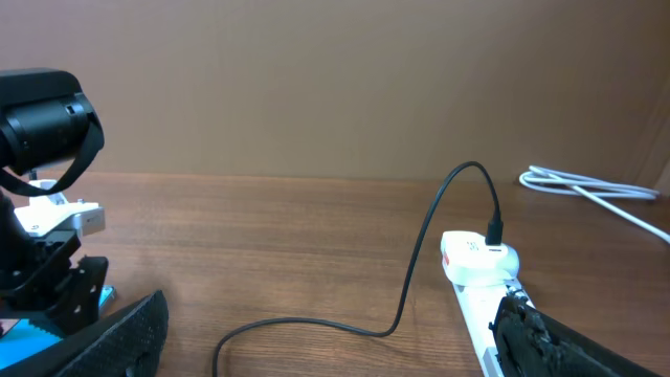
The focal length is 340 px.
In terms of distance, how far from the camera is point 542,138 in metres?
0.59

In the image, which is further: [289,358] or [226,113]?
[226,113]

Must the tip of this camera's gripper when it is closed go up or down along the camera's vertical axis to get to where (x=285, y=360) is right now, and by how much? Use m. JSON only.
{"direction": "down", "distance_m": 0.114}

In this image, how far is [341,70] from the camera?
0.56 meters

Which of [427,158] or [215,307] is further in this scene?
[427,158]

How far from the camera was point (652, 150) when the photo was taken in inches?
23.27

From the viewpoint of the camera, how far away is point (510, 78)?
55.2 cm

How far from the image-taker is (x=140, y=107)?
0.60 meters

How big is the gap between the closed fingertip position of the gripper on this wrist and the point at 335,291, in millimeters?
284

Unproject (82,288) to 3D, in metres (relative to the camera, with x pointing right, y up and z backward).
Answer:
(-0.198, -0.080, -0.267)

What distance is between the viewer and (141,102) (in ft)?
1.96

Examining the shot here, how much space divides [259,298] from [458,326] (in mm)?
201

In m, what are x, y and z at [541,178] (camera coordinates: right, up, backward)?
(0.376, 0.016, -0.604)

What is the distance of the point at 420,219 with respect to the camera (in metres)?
0.51

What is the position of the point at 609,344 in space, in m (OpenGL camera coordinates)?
(0.256, -0.144, -0.309)

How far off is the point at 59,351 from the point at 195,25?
1.909 ft

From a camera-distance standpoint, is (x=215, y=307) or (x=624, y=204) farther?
(x=624, y=204)

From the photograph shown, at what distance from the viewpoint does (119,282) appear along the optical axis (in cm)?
37.7

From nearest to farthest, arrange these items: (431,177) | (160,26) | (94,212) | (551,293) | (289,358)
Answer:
(289,358) < (94,212) < (551,293) < (160,26) < (431,177)

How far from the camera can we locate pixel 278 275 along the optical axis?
390mm

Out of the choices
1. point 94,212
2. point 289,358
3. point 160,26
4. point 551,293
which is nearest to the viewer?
point 289,358

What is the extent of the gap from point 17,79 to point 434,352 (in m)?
0.39

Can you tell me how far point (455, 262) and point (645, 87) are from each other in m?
0.50

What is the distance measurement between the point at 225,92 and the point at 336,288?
0.40 meters

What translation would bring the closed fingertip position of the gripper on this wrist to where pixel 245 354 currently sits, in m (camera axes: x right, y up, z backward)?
(-0.075, -0.111, -0.200)

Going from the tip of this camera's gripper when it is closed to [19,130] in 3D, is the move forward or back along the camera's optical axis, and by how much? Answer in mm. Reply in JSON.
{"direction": "forward", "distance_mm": 133}

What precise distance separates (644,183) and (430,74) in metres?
0.45
